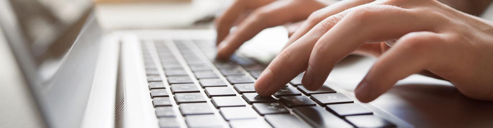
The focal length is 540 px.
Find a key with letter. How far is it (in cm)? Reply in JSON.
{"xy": [296, 101], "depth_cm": 20.3}
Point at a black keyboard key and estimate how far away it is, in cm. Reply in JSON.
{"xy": [348, 109], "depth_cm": 19.2}
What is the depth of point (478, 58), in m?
0.196
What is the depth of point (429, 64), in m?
0.190
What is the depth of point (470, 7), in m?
0.289
